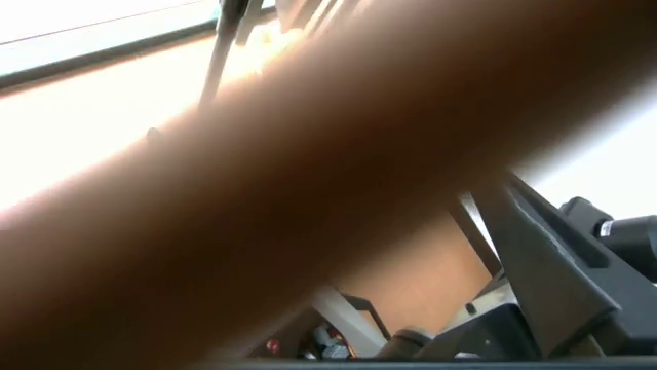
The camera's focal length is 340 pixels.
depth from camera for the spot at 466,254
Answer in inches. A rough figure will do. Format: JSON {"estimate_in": 58}
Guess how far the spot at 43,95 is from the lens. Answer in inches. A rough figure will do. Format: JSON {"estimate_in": 37}
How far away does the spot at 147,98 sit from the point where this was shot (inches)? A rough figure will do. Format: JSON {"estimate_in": 42}
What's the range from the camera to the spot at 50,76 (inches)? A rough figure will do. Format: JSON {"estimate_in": 38}
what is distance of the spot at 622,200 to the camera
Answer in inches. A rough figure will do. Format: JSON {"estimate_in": 40}
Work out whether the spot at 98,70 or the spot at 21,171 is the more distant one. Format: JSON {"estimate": "spot at 98,70"}
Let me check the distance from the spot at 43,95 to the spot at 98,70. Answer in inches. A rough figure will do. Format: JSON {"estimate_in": 6}
